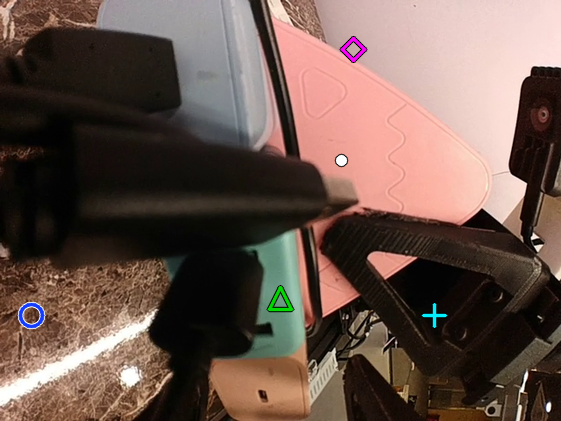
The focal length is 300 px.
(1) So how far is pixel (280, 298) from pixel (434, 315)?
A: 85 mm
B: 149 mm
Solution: A
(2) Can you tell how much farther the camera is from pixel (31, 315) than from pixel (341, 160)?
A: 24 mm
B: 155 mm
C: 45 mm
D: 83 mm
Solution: C
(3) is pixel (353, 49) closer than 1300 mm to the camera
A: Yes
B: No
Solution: A
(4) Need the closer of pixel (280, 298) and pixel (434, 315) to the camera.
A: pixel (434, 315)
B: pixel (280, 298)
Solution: B
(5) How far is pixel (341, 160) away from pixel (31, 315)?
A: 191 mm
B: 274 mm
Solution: A
